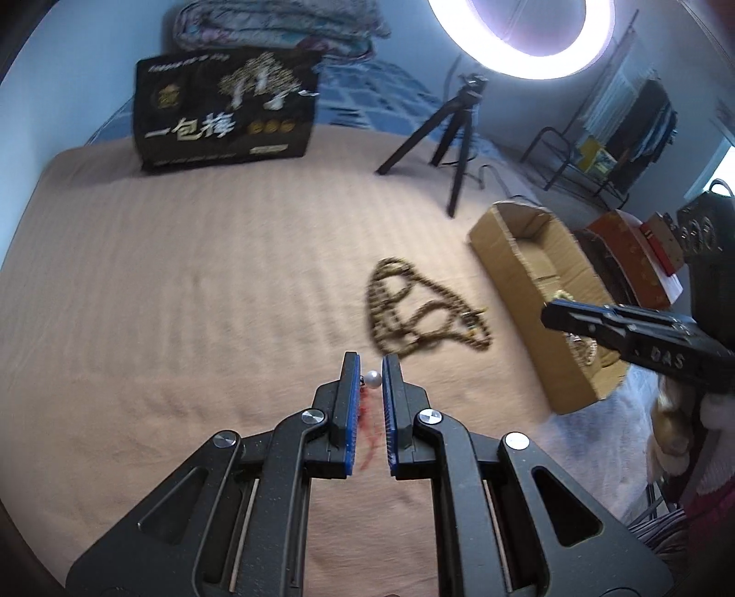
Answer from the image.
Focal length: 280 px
whats closer to the camera pixel (439,451) or pixel (562,88)
Pixel (439,451)
whats closer to the camera pixel (193,154) or pixel (381,154)
Pixel (193,154)
whats closer to the camera pixel (259,455) or pixel (539,367)
Pixel (259,455)
What is the direct line distance between pixel (381,154) and pixel (193,154)?
~28.4 cm
What depth would a depth sensor at the camera report for pixel (432,388)?
~22.5 cm
